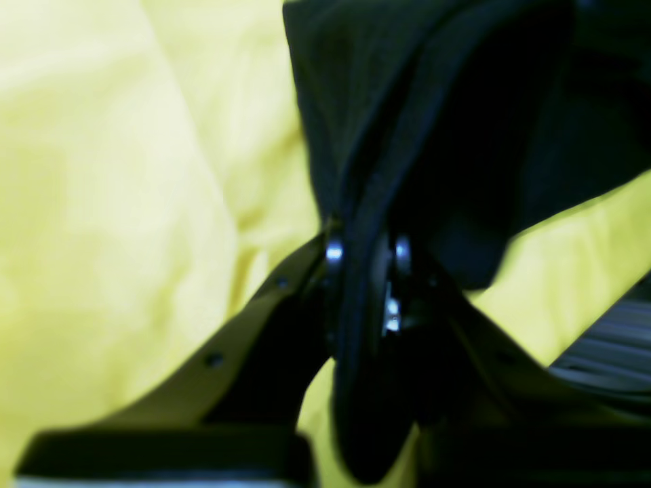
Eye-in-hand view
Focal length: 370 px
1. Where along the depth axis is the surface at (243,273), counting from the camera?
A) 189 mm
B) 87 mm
A
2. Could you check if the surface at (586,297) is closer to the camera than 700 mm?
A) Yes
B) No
A
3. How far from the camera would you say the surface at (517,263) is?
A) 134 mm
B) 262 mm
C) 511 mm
B
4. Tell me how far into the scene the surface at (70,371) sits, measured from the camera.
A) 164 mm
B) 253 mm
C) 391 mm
A
